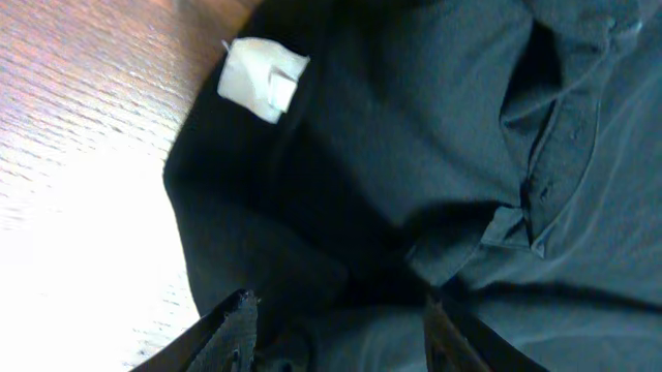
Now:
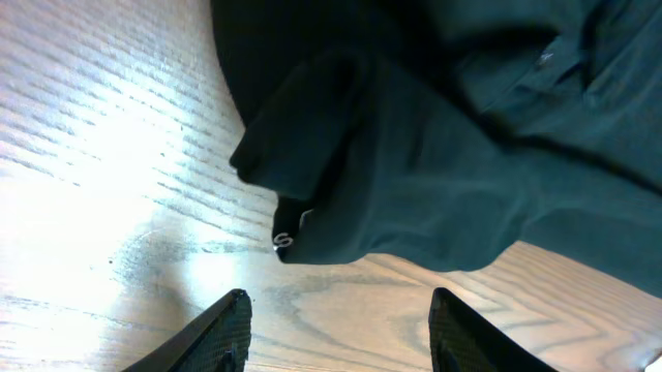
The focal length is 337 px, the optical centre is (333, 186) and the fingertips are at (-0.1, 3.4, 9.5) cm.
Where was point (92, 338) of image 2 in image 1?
out of view
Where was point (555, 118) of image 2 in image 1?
[508, 268]
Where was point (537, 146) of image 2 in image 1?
[494, 294]
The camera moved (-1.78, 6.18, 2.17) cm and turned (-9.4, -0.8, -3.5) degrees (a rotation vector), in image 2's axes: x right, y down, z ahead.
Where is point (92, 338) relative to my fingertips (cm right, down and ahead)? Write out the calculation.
Match in image 1: out of view, so can't triangulate
Estimated depth ≈ 18.7 cm
Right of the camera ≈ -13.6 cm
Down from the camera ≈ 8.5 cm
From the fingertips = (right, down, depth) - fingertips = (-13.6, 8.5, 18.7) - (-0.1, 3.4, 9.5) = (-13.5, 5.1, 9.2) cm
Between the fingers? no
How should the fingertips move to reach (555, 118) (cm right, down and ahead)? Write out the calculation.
Match in image 1: (508, 268)
Lens distortion: small
With the camera's turn undone = (508, 268) rotated by (9.4, 0.8, 3.5) degrees = (505, 222)
Disparity in y = 222 - 118 = 104 px
Pixels from centre = 222 - 186 = 36 px
Depth = (focal length × move down - pixels from centre × move ahead) / disparity = (337 × 6.18 - 36 × 2.17) / 104 = (2082.66 - 78.12) / 104 = 2004.54 / 104 = 19.3 cm
Right of the camera ≈ 12.9 cm
Down from the camera ≈ -4.0 cm
From the fingertips = (right, down, depth) - fingertips = (12.9, -4.0, 19.3) - (-0.1, 3.4, 9.5) = (13.0, -7.4, 9.8) cm
Between the fingers? no
